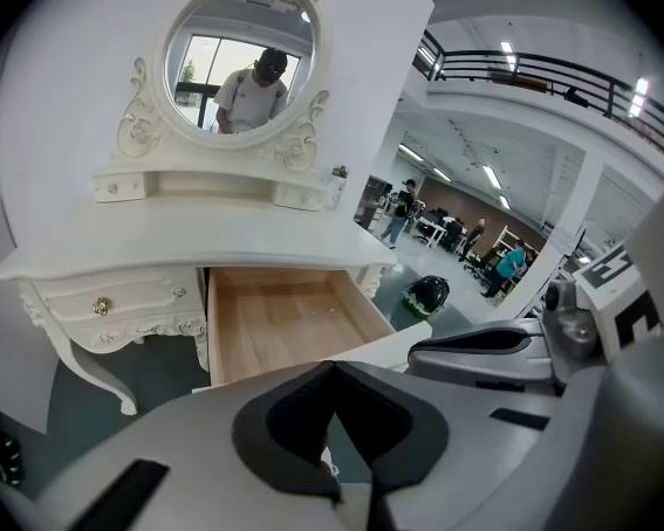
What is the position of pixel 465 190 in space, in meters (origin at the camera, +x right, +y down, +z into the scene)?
(4.248, -2.495, 4.674)

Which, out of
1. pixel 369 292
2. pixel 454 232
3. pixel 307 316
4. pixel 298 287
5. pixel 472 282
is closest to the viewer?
pixel 307 316

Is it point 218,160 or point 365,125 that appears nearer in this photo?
point 218,160

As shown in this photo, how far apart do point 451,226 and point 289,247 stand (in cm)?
634.6

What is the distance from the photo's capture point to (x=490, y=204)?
14.278 feet

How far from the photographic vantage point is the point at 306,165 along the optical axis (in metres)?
0.60

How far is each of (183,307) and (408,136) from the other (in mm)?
5450

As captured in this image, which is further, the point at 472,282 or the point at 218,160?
the point at 472,282

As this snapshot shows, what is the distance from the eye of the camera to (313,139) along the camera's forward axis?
0.55 m

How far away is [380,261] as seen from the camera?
44.4 centimetres

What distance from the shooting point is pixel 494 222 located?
14.321ft

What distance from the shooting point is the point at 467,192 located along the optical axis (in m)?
4.66

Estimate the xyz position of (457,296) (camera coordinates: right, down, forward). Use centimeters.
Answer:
(241.3, 56.9, 294.1)

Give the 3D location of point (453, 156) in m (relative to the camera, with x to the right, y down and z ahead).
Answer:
(3.149, -2.923, 3.707)

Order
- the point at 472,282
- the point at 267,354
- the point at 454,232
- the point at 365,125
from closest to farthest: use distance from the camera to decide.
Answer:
the point at 267,354
the point at 365,125
the point at 472,282
the point at 454,232

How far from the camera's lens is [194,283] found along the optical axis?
0.919ft

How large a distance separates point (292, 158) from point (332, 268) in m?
0.45

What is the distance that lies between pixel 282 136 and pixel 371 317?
60.9 centimetres

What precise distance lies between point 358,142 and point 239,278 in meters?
0.68

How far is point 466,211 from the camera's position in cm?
478.8

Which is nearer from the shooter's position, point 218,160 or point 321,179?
point 218,160

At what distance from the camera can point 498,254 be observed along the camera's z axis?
4.38 metres

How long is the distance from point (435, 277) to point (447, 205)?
16.517 feet
